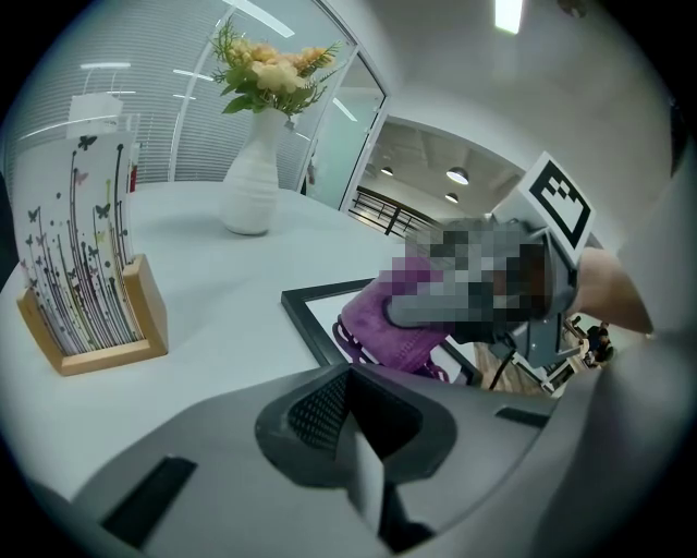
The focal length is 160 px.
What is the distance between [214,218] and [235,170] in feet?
0.422

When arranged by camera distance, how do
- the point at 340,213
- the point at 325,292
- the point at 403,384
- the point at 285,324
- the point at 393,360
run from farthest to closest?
the point at 340,213 > the point at 325,292 > the point at 285,324 > the point at 393,360 > the point at 403,384

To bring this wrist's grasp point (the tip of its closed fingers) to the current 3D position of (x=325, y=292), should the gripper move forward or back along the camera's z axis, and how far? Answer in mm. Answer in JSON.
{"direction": "forward", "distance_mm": 76}

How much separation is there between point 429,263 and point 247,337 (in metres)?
0.149

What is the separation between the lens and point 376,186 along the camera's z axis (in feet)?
15.469

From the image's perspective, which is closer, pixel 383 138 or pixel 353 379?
pixel 353 379

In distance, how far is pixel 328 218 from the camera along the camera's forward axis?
571mm

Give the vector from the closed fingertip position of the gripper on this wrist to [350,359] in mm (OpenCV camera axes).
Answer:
(-6, 10, 17)

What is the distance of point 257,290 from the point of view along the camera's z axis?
16.3 centimetres

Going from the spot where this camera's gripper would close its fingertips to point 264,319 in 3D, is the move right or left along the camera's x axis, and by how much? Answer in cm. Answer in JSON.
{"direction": "left", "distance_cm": 8.3}

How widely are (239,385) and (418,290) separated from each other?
13.8cm

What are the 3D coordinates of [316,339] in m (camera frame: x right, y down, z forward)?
(-0.025, 0.048, 0.129)

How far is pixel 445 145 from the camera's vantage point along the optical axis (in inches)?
127.07

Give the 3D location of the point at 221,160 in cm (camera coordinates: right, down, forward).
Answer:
(-87.5, -84.0, 82.3)

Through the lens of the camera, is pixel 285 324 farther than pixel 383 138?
No

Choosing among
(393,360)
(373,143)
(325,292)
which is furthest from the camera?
(373,143)

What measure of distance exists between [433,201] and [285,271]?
212.65 inches

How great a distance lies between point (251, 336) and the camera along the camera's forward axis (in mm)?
119

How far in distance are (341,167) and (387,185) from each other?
3249mm

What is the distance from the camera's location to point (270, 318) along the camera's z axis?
0.141 metres

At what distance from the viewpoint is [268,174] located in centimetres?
21.7

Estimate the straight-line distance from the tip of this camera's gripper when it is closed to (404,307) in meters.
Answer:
0.048

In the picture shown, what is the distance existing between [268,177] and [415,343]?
0.958 feet

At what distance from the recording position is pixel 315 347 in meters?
0.125

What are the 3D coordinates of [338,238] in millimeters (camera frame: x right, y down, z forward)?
(-24, -110, 411)

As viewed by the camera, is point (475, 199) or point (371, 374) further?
point (475, 199)

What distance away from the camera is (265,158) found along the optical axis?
20.2cm
